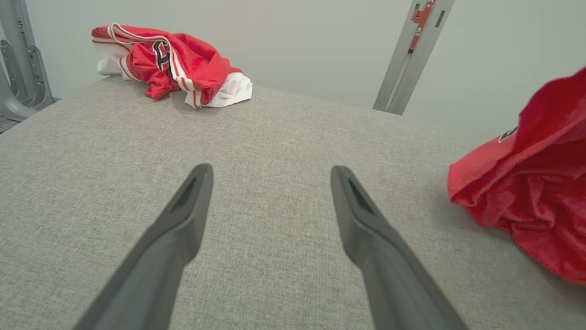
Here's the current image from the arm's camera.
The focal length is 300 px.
<question>Depth estimate for the garment @ (559,191), please. Roughly is fine.</question>
<answer>~0.25 m</answer>
<question>Nearer to camera: the point at (568,258), or the point at (494,109)?</question>
<answer>The point at (568,258)</answer>
<question>Is the point at (235,44) more than 1.4 m from where the picture was taken? Answer yes or no.</question>
<answer>No</answer>
<question>Camera-wise, the point at (333,34) or the point at (51,225), which is closer?</question>
<answer>The point at (51,225)</answer>
<question>Estimate the distance that separates the point at (235,44) and the garment @ (559,191). Roughly is fine.</question>
<answer>~0.67 m</answer>
<question>Camera distance of the point at (244,130)? Roughly is fine.</question>
<answer>~0.33 m</answer>
<question>what depth is the point at (435,22) at
Roughly is fine.</question>
<answer>~0.66 m</answer>
